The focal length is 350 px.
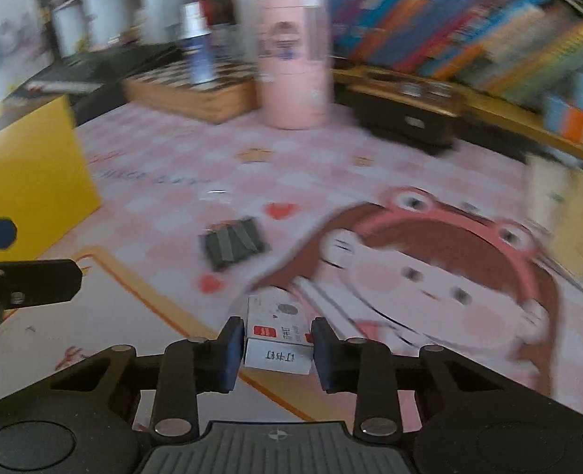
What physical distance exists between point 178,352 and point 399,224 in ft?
0.720

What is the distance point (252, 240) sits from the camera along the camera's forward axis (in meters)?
0.247

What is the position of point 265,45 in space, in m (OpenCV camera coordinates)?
(-0.027, -0.215, 0.352)

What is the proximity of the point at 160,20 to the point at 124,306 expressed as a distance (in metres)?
0.828

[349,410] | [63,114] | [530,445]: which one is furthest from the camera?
[63,114]

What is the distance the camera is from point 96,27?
89.9 centimetres

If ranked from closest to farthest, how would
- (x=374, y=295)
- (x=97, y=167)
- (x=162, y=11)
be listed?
(x=374, y=295), (x=97, y=167), (x=162, y=11)

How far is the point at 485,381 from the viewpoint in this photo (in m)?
0.068

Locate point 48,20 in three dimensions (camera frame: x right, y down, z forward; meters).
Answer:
(-1.669, -1.532, 1.648)

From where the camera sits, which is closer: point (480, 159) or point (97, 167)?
point (480, 159)

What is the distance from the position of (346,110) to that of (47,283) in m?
0.420

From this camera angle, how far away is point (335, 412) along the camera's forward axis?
0.526 ft

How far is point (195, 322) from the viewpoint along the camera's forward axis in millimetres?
207

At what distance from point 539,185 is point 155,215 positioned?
38.0 cm

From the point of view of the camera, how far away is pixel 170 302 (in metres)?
0.219

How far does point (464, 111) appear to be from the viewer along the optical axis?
33.1 cm

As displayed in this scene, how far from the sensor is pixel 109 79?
60.1 cm

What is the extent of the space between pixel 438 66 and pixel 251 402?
48.2cm

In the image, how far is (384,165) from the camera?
13.18 inches

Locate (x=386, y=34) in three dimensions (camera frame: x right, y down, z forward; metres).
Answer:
(0.145, -0.301, 0.446)

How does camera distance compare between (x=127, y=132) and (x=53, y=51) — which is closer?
(x=127, y=132)

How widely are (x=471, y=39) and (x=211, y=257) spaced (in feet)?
1.420

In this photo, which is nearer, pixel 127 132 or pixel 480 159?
pixel 480 159
